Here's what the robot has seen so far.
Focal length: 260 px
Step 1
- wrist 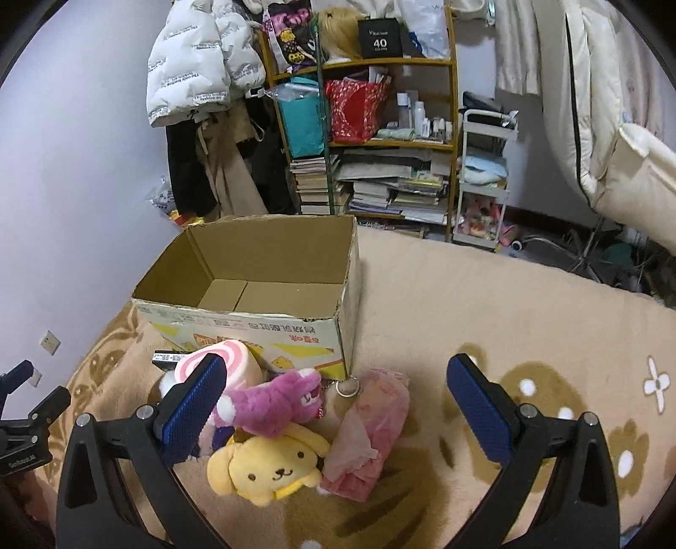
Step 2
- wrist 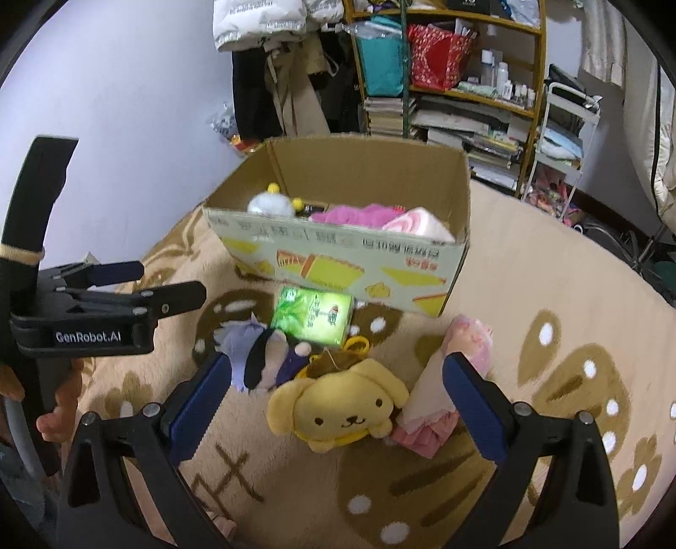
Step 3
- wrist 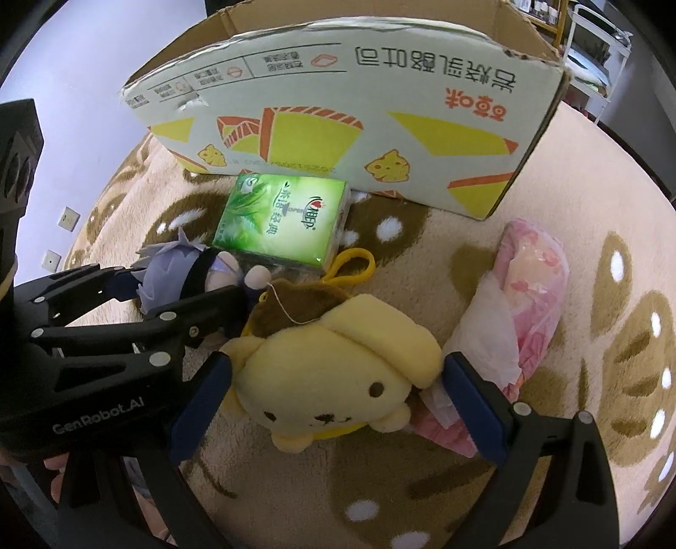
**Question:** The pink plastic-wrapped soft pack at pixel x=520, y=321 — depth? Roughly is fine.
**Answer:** 100 mm

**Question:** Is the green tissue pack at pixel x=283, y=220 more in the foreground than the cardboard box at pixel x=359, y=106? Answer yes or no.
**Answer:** no

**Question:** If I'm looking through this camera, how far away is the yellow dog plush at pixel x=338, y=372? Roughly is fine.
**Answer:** 88 mm

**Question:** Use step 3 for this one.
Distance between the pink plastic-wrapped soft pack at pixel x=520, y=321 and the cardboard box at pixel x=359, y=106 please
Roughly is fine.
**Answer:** 120 mm

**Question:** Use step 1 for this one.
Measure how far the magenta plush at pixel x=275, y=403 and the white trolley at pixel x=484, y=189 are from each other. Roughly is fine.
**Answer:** 943 mm

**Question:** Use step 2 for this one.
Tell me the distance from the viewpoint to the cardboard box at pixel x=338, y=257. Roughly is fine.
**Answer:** 215 mm

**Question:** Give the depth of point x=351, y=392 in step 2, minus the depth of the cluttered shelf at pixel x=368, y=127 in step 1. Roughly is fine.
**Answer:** -657 mm

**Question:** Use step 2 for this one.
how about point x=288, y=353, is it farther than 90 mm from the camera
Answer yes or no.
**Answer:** yes

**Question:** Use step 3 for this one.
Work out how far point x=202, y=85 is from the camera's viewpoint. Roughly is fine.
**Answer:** 88 mm

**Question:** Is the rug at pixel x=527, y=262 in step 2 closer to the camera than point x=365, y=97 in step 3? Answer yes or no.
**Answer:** no

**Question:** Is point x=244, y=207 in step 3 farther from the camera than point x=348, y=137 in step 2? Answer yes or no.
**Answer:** no

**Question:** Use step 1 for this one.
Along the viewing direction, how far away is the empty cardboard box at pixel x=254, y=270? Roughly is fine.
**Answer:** 368 mm

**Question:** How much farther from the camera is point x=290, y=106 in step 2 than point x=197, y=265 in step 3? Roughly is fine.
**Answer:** 801 mm

